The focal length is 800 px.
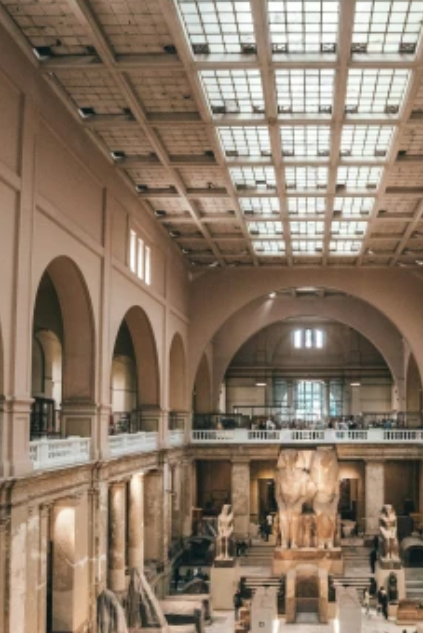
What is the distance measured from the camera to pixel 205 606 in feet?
79.6

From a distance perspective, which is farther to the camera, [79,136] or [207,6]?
[79,136]

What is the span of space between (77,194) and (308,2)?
7.57m

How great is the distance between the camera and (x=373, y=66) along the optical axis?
52.1ft

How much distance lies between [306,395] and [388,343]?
7367mm

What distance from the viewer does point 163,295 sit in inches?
1145

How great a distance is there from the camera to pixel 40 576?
50.9 feet

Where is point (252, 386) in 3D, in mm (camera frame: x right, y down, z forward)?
(2389, 4011, 45014)

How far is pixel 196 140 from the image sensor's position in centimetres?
2069

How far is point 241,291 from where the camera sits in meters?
35.1

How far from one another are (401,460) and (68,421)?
20.6 meters

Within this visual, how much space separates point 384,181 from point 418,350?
41.7 ft

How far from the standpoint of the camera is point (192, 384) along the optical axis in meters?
34.8

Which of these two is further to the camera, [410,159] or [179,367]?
[179,367]

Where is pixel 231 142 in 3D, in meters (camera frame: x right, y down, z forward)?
(0.59, -4.46, 21.03)

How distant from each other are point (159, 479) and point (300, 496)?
16.5 feet

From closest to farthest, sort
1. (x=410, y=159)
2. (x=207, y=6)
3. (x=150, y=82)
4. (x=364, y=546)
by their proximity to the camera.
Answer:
(x=207, y=6), (x=150, y=82), (x=410, y=159), (x=364, y=546)

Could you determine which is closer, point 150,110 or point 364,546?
point 150,110

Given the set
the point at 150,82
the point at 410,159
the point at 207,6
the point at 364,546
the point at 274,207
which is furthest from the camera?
the point at 364,546

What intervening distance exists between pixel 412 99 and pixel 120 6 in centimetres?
673

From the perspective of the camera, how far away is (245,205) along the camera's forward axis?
86.1 ft

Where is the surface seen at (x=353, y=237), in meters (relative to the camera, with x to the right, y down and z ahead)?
(5.43, -2.98, 30.15)

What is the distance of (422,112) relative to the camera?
18.4 m
